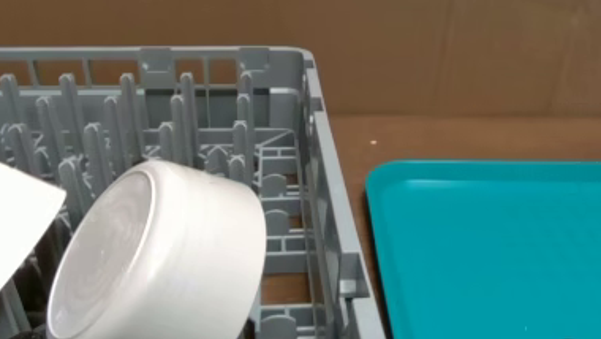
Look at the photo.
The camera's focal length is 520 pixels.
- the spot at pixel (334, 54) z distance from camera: 59.1 cm
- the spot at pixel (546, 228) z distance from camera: 41.2 cm
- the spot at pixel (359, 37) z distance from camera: 58.1 cm
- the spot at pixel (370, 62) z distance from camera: 59.6 cm
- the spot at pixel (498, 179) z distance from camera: 47.8 cm
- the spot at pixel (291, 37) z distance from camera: 58.0 cm
